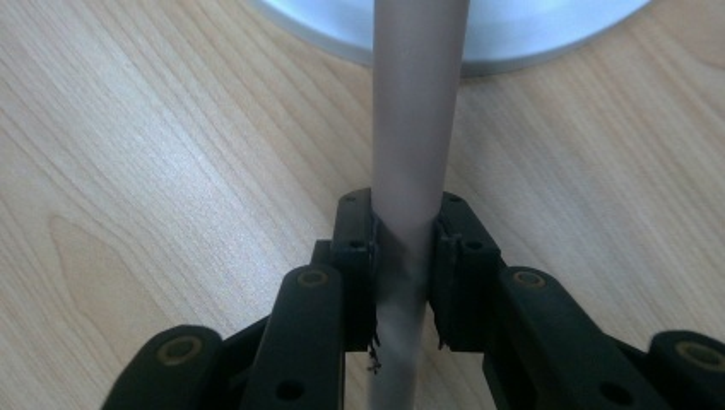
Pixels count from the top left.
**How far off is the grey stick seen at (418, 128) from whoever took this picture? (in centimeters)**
Depth: 7.0 cm.

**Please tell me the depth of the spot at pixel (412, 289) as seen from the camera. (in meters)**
0.090 m, roughly.

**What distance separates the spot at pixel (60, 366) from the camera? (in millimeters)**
It's roughly 127 mm from the lens.

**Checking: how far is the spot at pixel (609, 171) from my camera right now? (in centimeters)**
13.1 cm or so.

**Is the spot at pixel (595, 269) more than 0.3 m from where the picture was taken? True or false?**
false

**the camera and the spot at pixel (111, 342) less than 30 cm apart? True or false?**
true

